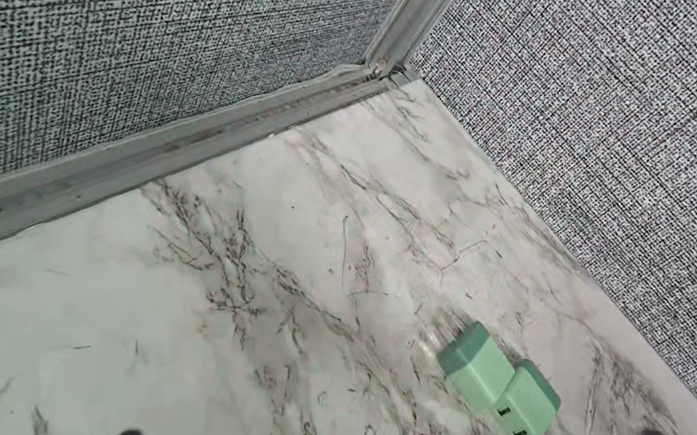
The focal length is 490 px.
Which of pixel (63, 55) and pixel (485, 366) is at the front, depth-wise?
pixel (63, 55)
How far is it from pixel (485, 366) over to pixel (63, 55), in centimeters?
33.2
Determine whether pixel (510, 412) or pixel (3, 68) is closer to the camera.
pixel (3, 68)
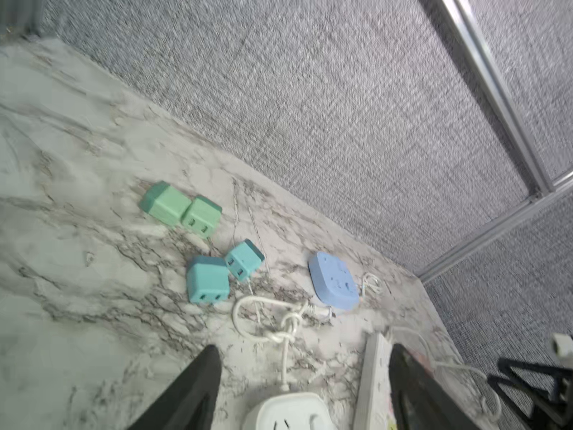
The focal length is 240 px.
Which of pixel (551, 37) and pixel (76, 190) is at the front, depth-wise?
pixel (76, 190)
How far is it from pixel (76, 190) over to pixel (551, 37), in centimeters?
85.0
Determine whether pixel (459, 159) or pixel (496, 383) is closer to the camera.
pixel (496, 383)
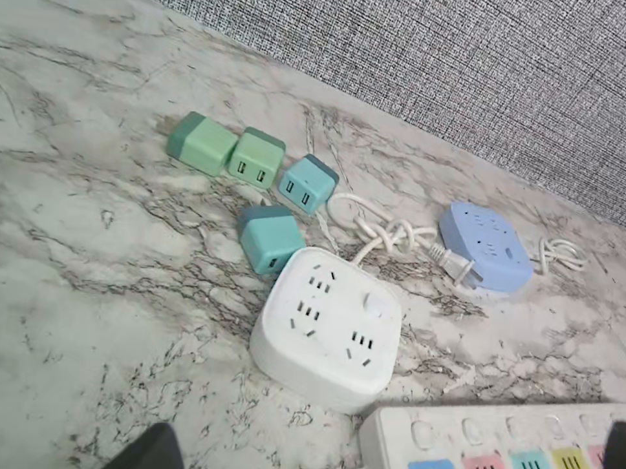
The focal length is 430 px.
Which of pixel (183, 43) and pixel (380, 35) is at the front, depth-wise?
pixel (183, 43)
How far is it from pixel (540, 166) over to pixel (183, 43), in centimeters?
58.1
Determine whether pixel (492, 162) or pixel (147, 201) is closer to the camera.
pixel (147, 201)
